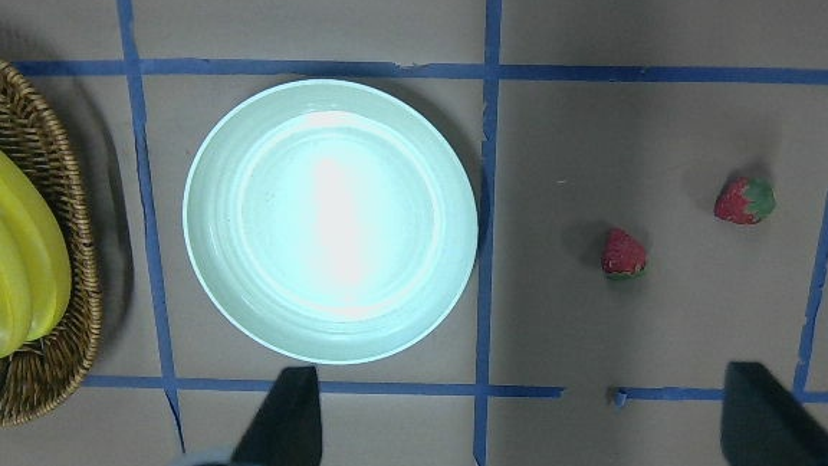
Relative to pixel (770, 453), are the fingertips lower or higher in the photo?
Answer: higher
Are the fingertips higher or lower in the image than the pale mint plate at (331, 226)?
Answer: lower
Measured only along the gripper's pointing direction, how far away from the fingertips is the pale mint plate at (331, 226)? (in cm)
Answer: 30.6 centimeters
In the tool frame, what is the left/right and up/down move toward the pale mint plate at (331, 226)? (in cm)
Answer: left: 11.6 centimeters, down: 2.9 centimeters
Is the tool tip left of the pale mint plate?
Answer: no
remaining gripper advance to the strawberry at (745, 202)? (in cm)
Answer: 28.4 centimeters
